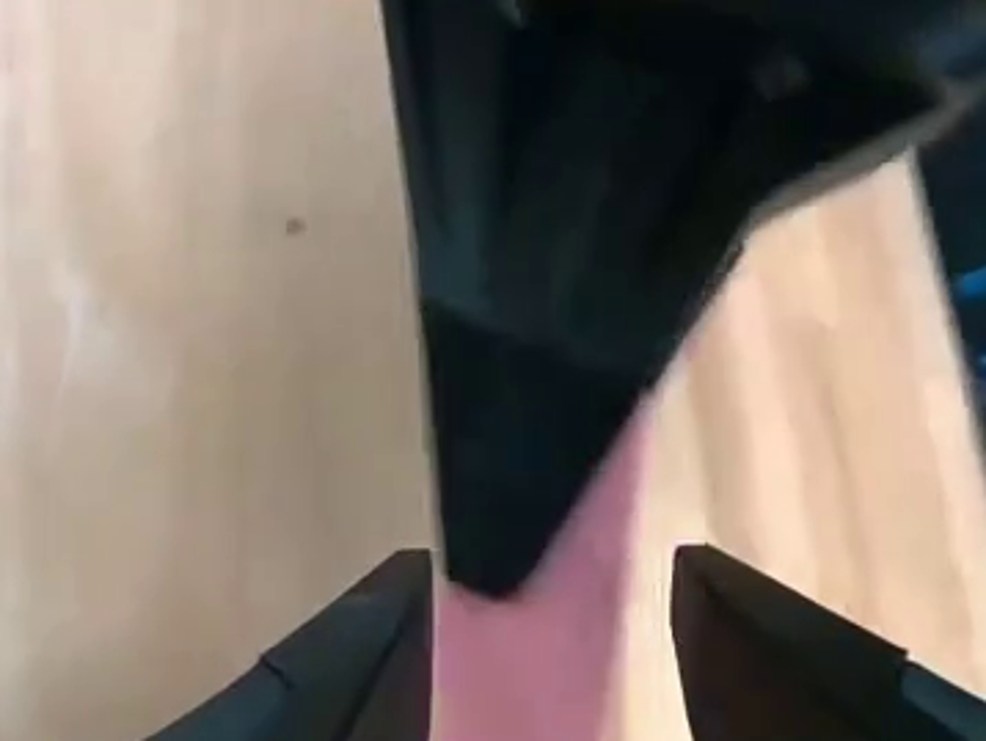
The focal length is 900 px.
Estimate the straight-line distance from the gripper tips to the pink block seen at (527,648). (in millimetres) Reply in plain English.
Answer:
Measured from the fingertips, the pink block seen at (527,648) is 7 millimetres away.
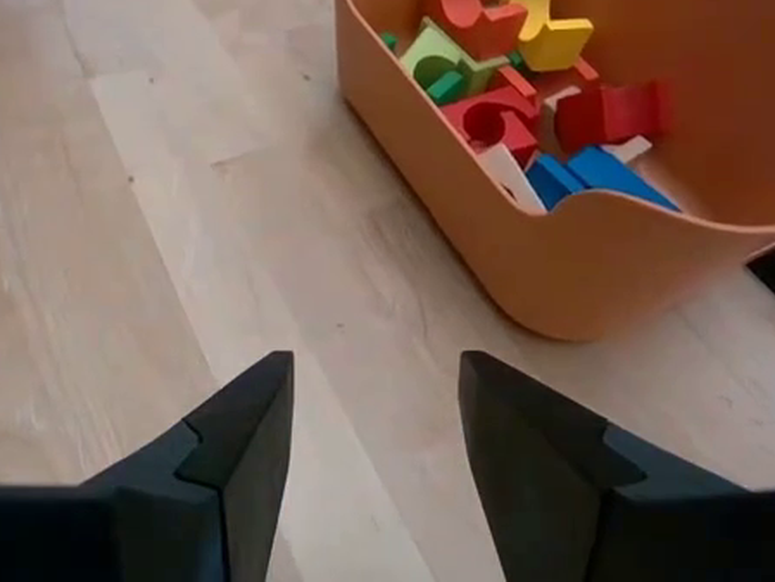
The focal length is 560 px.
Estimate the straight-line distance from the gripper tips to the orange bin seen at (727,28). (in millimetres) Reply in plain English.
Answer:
Measured from the fingertips, the orange bin seen at (727,28) is 312 millimetres away.
